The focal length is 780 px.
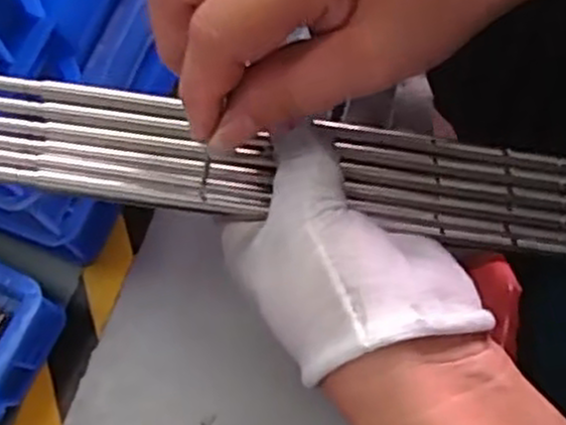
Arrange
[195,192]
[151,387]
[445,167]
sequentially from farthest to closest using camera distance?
[151,387]
[445,167]
[195,192]

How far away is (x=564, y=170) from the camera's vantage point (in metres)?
0.334

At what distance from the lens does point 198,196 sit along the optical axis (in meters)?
0.288

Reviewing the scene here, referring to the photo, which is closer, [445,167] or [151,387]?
[445,167]

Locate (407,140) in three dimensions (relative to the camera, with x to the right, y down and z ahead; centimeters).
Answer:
(5.1, -3.0, 31.9)

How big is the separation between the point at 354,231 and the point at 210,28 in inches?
3.24

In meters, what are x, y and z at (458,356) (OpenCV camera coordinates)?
(0.058, 0.048, 0.260)

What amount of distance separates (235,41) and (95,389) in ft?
1.724

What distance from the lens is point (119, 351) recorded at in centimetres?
69.6

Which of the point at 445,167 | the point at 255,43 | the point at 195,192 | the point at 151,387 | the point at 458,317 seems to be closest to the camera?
the point at 255,43

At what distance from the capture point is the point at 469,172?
0.324m

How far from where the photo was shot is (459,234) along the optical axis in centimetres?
31.3

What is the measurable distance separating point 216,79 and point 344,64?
0.041 meters

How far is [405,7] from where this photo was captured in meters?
0.234

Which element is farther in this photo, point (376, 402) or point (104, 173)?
point (104, 173)

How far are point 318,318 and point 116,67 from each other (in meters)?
0.372

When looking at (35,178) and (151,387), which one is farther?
(151,387)

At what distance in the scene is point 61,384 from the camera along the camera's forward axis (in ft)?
2.269

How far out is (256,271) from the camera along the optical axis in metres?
0.273

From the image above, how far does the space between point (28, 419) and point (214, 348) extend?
0.565 feet

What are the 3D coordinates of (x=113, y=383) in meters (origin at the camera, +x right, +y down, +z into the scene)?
(-0.151, 0.152, 0.690)

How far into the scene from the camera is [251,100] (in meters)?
0.254

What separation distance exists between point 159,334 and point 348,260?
47.5 centimetres
